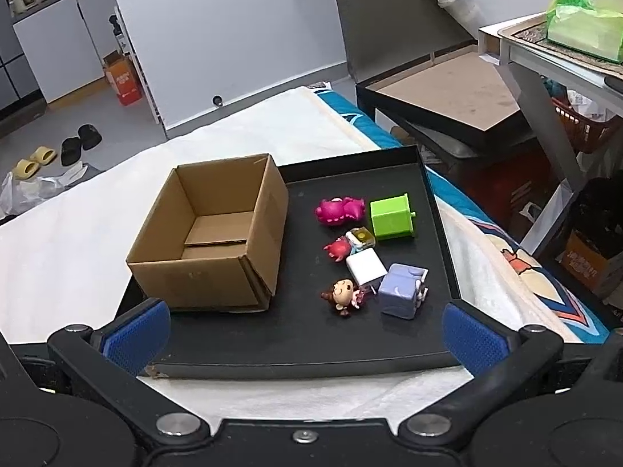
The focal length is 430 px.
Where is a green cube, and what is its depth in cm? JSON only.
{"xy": [391, 217], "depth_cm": 51.7}
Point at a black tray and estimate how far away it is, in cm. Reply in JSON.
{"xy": [355, 341], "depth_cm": 44.5}
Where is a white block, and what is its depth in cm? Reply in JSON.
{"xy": [365, 267], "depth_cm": 49.8}
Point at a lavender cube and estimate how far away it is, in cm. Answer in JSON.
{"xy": [401, 288], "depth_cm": 43.5}
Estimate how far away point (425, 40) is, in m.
1.013
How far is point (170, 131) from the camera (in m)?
1.839
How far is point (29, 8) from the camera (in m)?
2.205
